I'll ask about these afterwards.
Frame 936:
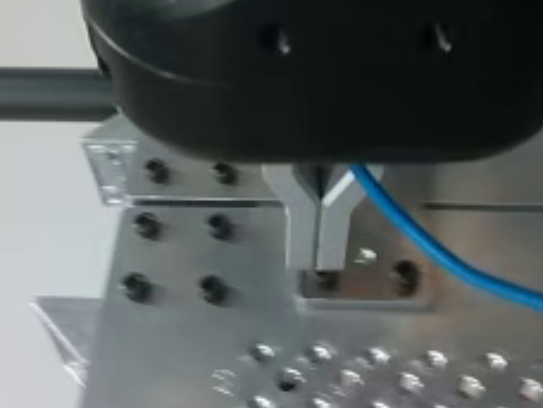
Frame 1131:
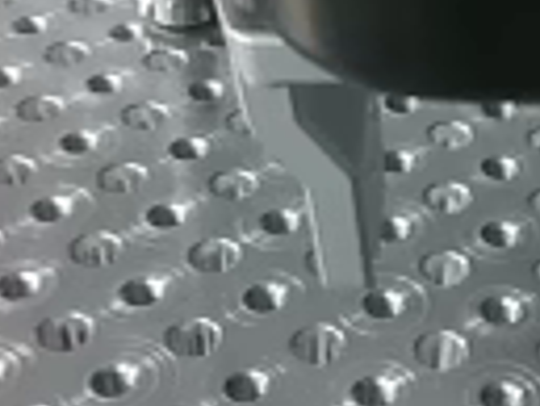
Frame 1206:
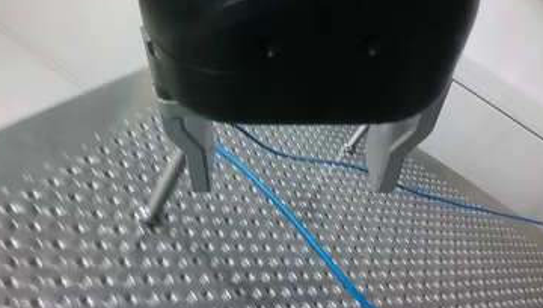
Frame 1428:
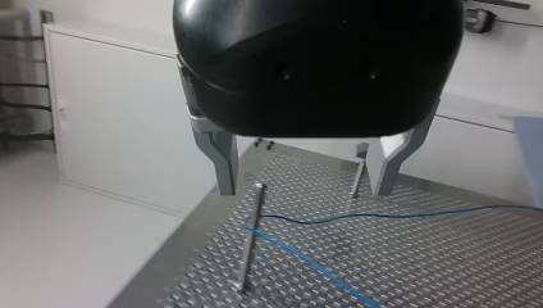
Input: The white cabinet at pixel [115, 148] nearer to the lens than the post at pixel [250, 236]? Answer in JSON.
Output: {"value": false}
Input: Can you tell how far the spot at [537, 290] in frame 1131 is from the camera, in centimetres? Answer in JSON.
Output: {"value_cm": 21.7}
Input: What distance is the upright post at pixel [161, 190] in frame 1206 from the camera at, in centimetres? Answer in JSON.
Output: {"value_cm": 33.9}
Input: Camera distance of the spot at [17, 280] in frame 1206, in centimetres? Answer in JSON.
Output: {"value_cm": 27.2}
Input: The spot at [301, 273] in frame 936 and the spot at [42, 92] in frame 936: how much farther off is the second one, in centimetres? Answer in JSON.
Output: {"value_cm": 12.6}
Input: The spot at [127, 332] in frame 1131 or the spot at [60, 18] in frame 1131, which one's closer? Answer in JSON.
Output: {"value": "spot at [127, 332] in frame 1131"}
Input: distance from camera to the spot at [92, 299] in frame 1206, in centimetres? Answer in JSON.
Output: {"value_cm": 28.7}
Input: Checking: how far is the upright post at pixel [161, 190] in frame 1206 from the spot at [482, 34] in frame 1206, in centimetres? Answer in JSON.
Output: {"value_cm": 119.9}
